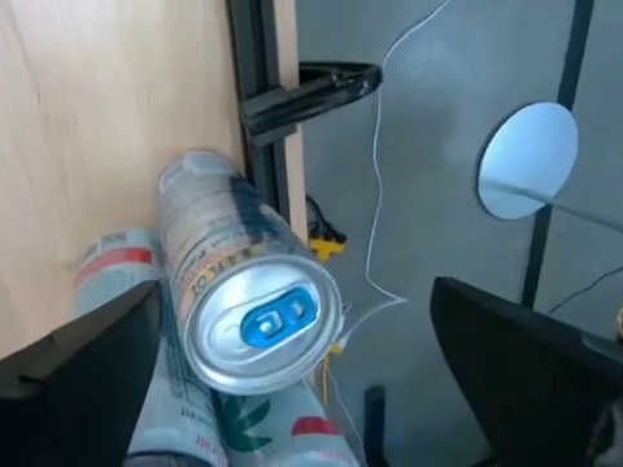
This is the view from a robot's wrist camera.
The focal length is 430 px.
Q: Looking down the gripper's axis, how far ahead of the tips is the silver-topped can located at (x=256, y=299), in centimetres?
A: Depth-wise, along the approach, the silver-topped can located at (x=256, y=299) lies in front of the fingers by 2.1 centimetres.
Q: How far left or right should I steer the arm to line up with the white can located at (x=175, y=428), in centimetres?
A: Laterally, the white can located at (x=175, y=428) lies away from the gripper tips by 3.4 centimetres to the left.
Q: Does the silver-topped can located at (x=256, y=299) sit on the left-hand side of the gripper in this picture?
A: yes
